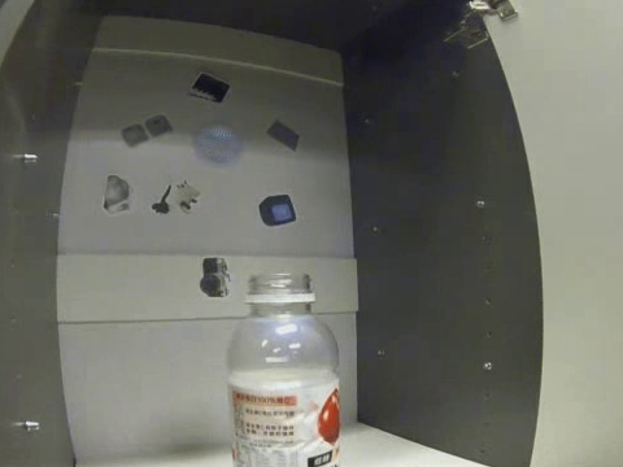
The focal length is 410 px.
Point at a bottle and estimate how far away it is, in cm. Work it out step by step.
Location: (286, 354)
Edge pixels: (234, 419), (339, 416)
Size in the image = √((339 - 234)² + (419 - 416)²) = 105 px
True size ≈ 5.6 cm
Depth = focal length · true size / size in the image = 410 · 5.6 / 105 = 21.9 cm
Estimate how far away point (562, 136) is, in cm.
24.1
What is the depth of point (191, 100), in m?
0.438
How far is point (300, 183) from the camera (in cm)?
48.0
